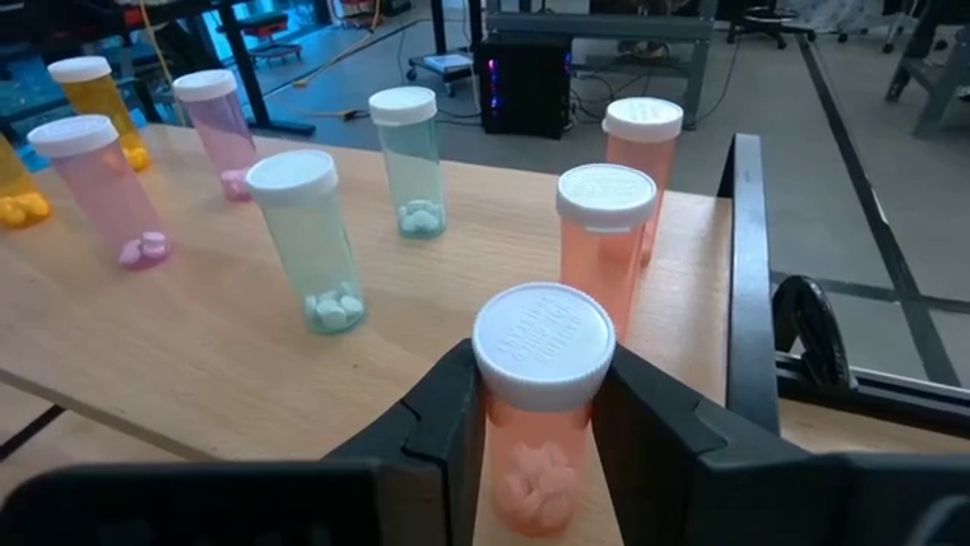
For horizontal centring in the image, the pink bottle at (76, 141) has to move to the right.
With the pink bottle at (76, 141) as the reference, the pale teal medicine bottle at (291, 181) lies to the right in the picture.
